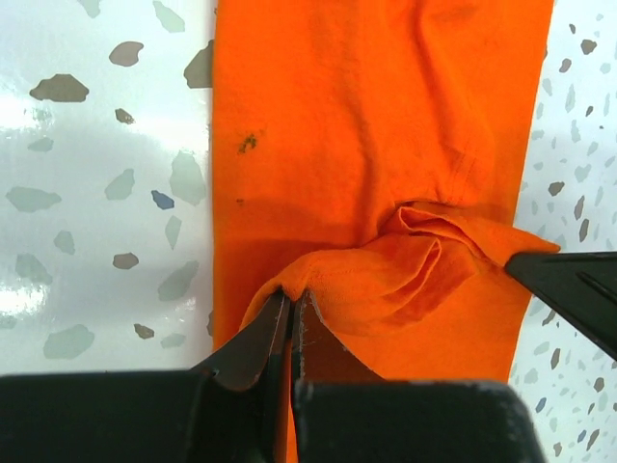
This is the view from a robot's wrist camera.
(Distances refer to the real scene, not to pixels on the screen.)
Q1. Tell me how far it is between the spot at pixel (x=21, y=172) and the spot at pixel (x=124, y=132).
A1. 4 cm

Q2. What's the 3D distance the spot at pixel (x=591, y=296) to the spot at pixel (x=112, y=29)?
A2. 26 cm

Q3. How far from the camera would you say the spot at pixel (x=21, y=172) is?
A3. 15 cm

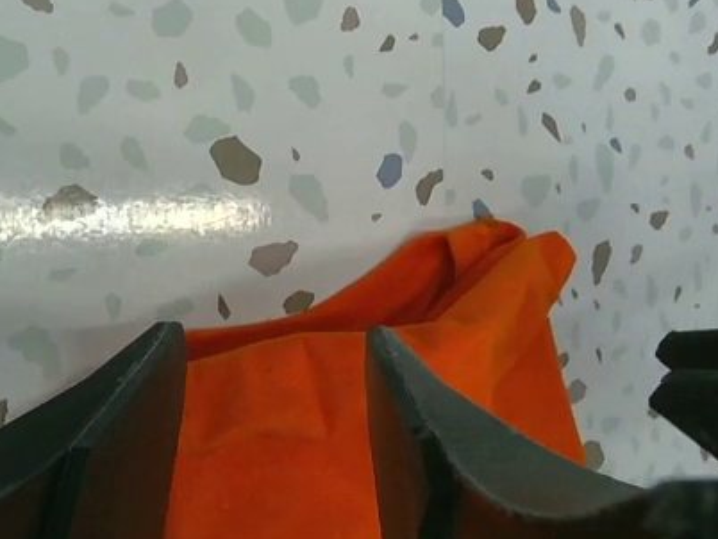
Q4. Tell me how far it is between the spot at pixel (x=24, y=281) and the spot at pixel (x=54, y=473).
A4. 15 cm

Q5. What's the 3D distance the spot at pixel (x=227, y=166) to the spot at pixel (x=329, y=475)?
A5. 11 cm

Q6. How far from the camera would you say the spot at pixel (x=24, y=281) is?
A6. 21 cm

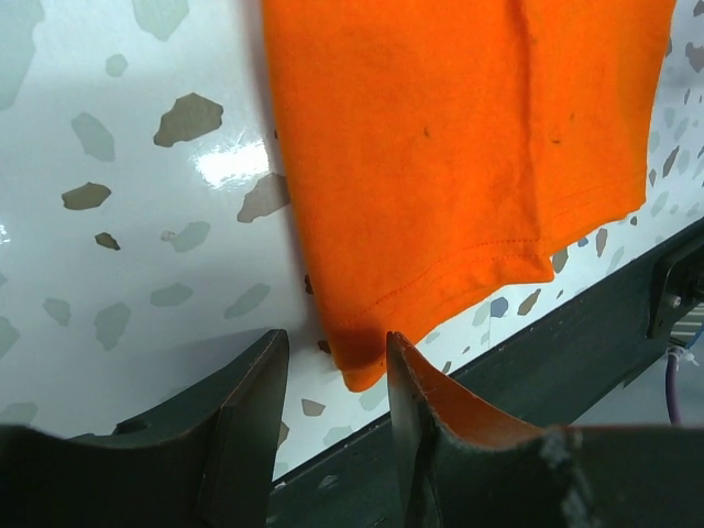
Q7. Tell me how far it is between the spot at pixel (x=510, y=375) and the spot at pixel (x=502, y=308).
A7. 5 cm

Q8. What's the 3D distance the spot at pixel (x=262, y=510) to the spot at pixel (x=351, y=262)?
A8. 8 cm

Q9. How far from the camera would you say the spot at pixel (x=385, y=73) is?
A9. 13 cm

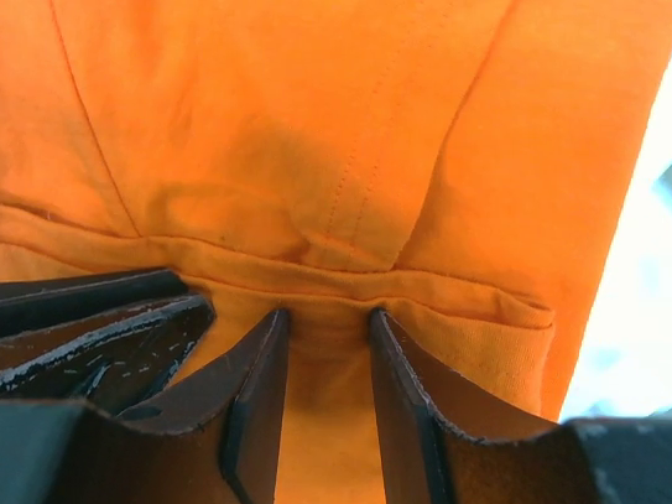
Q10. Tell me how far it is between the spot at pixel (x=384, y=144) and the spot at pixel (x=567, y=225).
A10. 5 cm

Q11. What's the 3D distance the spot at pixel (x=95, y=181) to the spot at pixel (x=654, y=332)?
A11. 17 cm

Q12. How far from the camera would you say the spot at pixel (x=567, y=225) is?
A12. 13 cm

